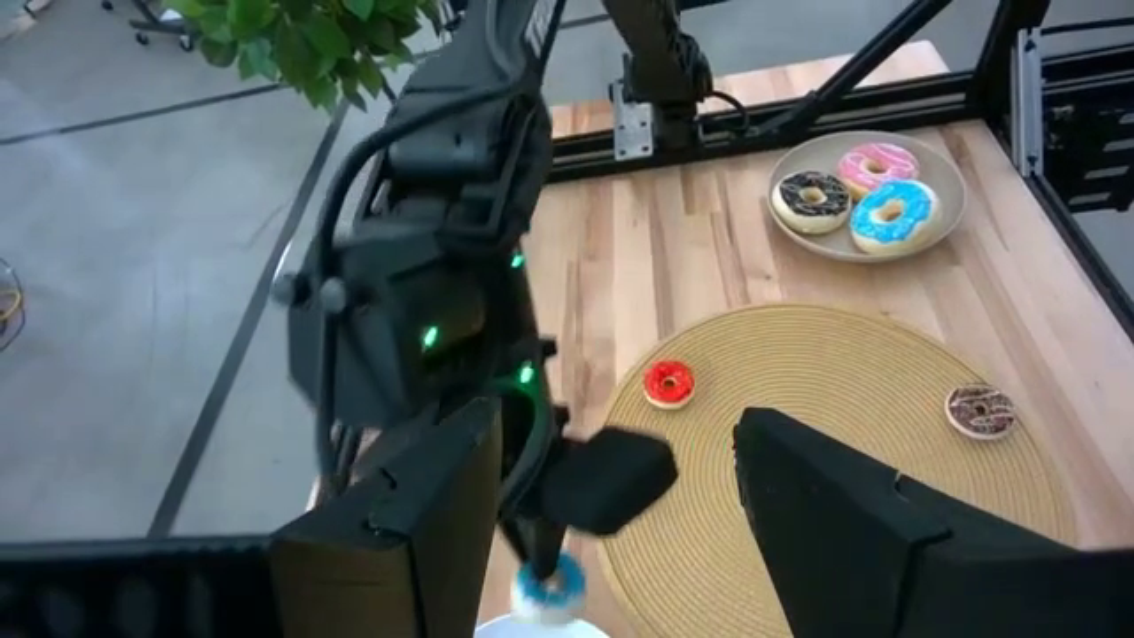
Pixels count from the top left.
width of the chocolate-iced donut at (812,202) (inches) ... 3.2
range to the chocolate donut at (978,406) (inches) ... 18.6
true width of the red donut at (667,380) (inches) ... 1.8
viewer distance to the chocolate-iced donut at (812,202) (inches) ... 24.3
